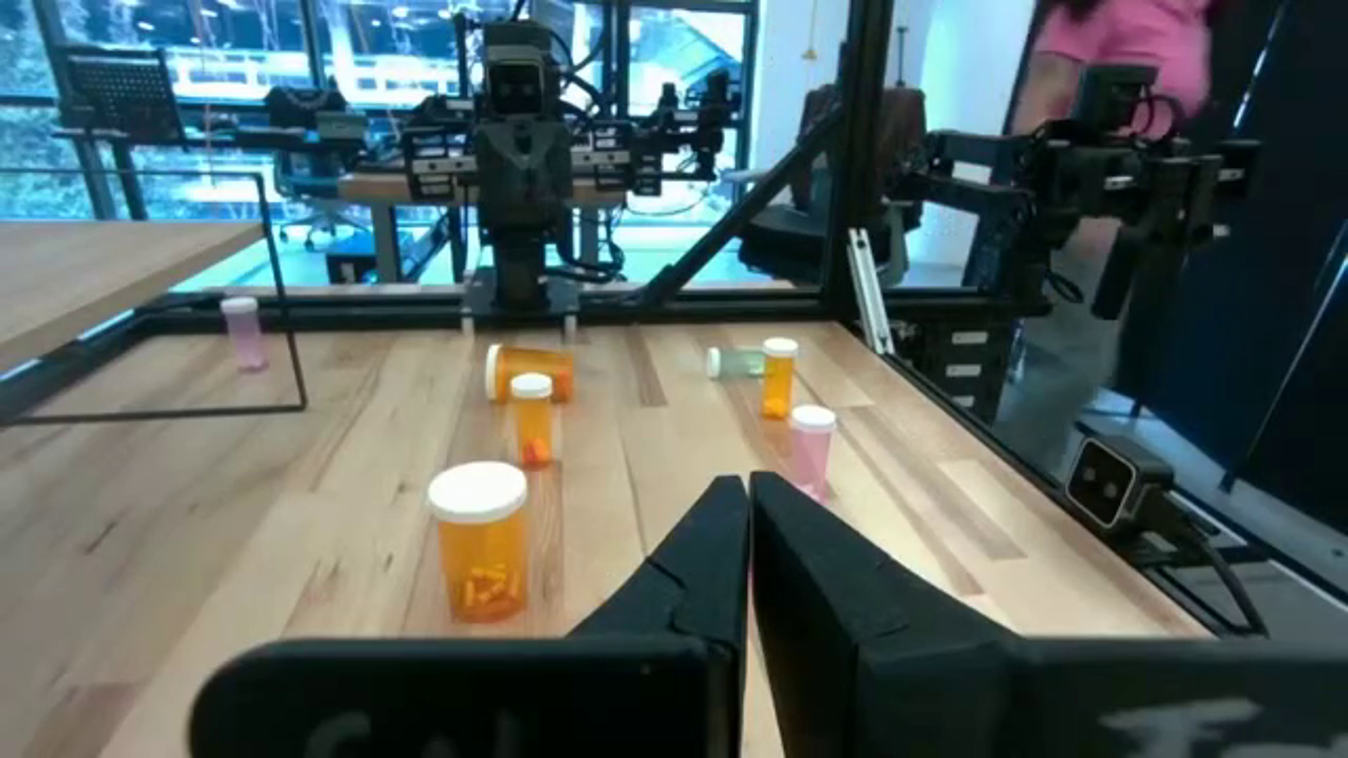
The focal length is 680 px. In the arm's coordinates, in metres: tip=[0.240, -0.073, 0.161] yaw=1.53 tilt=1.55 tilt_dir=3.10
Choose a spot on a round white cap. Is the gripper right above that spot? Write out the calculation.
Round white cap: pixel (531, 386)
Where the gripper would land: below the image
Offset right in the image ≈ -0.102 m
Offset up in the image ≈ 0.322 m
Image right, in the arm's axes = (cos(yaw), sin(yaw)) = (cos(1.53), sin(1.53)) = (0.041, 0.999)
Image up, in the arm's axes = (-sin(yaw), cos(yaw)) = (-0.999, 0.041)
Move = offset right * image right + offset up * image up = -0.102 * (0.041, 0.999) + 0.322 * (-0.999, 0.041) = (-0.326, -0.089) m
Goal = tip + move = (0.240, -0.073) + (-0.326, -0.089) = (-0.086, -0.162) m
Length of the move = sqrt((-0.326)^2 + (-0.089)^2) = 0.338 m
Lined up (within 0.02 m)? 0.338 >= 0.02, so no
